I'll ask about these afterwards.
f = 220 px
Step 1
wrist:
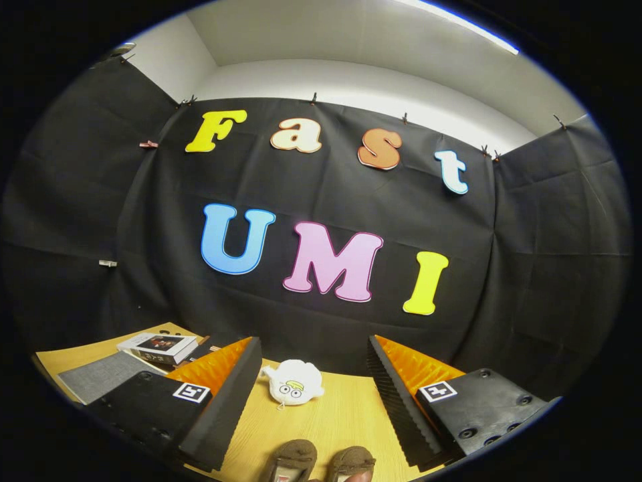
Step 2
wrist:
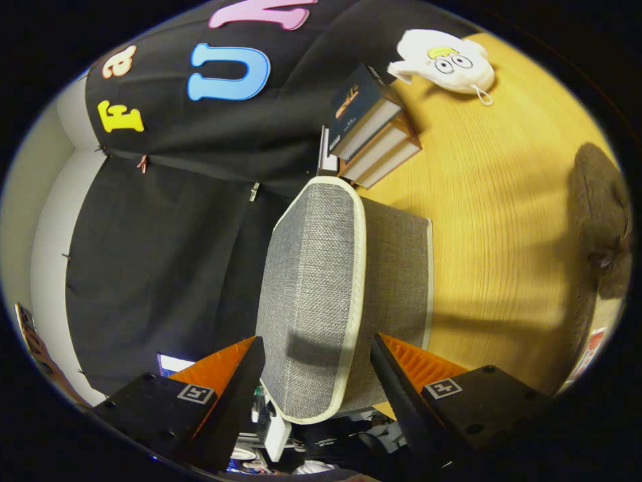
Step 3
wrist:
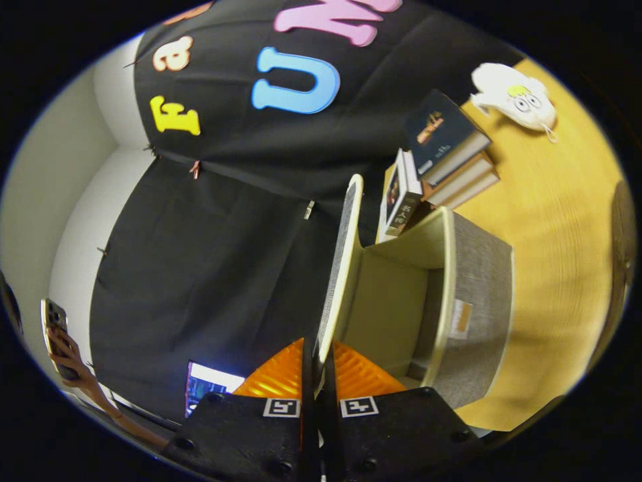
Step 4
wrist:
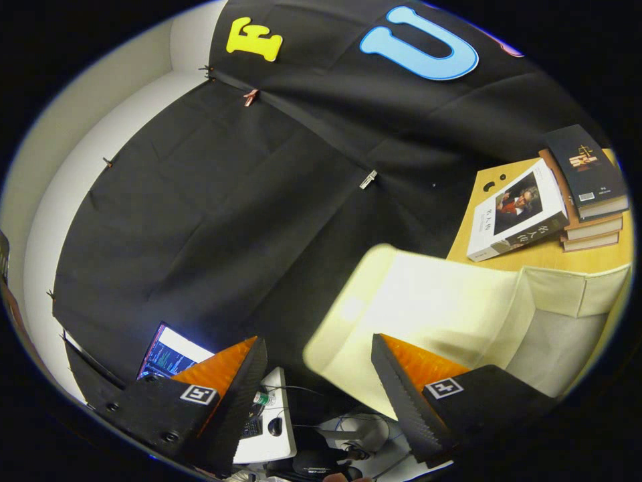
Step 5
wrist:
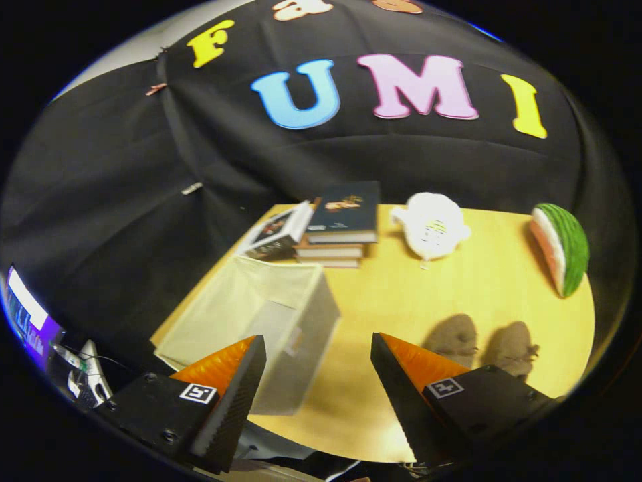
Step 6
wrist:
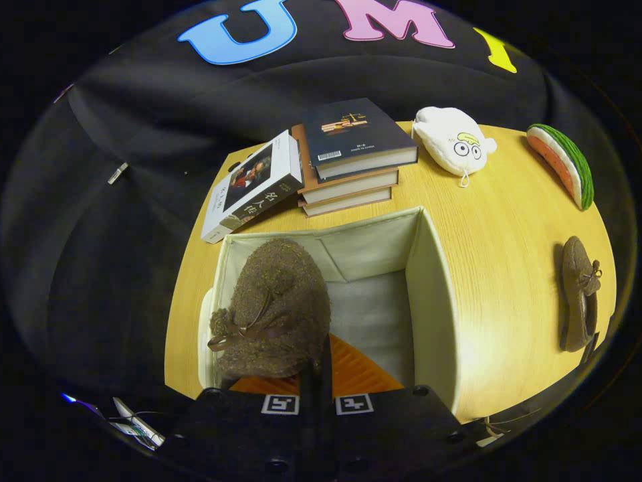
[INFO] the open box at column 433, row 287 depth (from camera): 6 inches
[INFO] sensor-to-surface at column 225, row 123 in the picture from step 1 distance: 39 inches
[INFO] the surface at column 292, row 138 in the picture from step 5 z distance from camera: 30 inches
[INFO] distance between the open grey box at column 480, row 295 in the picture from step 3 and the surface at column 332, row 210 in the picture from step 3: 42 inches
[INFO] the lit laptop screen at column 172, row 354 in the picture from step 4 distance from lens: 20 inches
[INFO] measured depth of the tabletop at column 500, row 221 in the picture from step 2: 7 inches
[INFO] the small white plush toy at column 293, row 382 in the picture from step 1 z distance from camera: 18 inches
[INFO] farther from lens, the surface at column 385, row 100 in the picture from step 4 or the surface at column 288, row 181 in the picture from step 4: the surface at column 288, row 181 in the picture from step 4
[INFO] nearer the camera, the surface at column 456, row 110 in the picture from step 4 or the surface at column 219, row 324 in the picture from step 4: the surface at column 456, row 110 in the picture from step 4
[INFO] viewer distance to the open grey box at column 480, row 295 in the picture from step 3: 7 inches
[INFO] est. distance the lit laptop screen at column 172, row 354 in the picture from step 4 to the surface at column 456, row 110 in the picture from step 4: 51 inches
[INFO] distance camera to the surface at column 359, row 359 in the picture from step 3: 4 inches
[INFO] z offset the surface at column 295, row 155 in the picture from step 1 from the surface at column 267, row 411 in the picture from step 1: 22 inches
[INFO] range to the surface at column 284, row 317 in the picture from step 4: 32 inches
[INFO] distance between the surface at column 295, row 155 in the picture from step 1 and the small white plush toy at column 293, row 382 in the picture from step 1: 40 inches
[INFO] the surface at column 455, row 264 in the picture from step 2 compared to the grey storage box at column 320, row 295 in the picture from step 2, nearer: the grey storage box at column 320, row 295 in the picture from step 2
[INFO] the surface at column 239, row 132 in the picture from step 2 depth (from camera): 31 inches
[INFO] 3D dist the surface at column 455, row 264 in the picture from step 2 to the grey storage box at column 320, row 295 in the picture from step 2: 7 inches
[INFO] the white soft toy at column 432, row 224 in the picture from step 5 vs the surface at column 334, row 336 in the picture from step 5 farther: the white soft toy at column 432, row 224 in the picture from step 5
